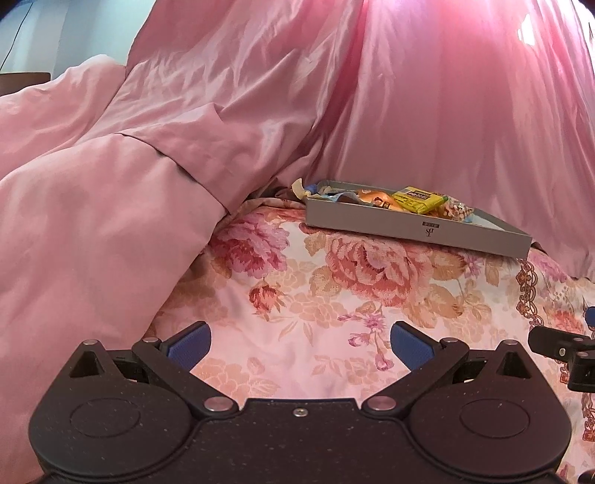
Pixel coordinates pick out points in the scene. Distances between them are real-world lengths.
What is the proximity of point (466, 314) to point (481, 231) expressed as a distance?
0.110 m

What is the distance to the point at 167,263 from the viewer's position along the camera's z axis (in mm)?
236

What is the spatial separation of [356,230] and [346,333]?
0.135 metres

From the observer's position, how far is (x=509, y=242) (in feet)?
1.012

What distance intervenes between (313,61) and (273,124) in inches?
8.83

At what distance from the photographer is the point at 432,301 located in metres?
0.325

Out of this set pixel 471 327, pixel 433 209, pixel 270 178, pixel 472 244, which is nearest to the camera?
pixel 471 327

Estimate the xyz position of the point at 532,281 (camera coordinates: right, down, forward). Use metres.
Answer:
(0.360, 0.039, 0.317)

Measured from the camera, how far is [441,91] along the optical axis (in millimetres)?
466

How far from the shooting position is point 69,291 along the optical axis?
0.452 feet

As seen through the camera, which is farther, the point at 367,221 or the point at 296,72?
the point at 296,72

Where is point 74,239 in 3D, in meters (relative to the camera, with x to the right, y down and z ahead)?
(-0.163, -0.012, 0.152)

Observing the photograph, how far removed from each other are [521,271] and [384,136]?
363 mm

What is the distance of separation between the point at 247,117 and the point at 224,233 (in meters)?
0.240

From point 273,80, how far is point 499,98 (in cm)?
56.4

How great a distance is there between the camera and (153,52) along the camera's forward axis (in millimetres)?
493

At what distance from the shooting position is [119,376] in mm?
63

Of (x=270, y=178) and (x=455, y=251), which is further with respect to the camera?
(x=270, y=178)

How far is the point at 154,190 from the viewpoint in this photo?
236 mm

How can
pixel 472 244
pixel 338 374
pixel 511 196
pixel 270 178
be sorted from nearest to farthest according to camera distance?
pixel 338 374
pixel 472 244
pixel 270 178
pixel 511 196

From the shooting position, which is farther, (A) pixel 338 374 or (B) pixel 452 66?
(B) pixel 452 66

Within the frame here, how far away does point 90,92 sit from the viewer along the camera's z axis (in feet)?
1.187

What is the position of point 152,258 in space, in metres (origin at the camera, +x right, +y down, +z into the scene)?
(-0.127, 0.002, 0.216)
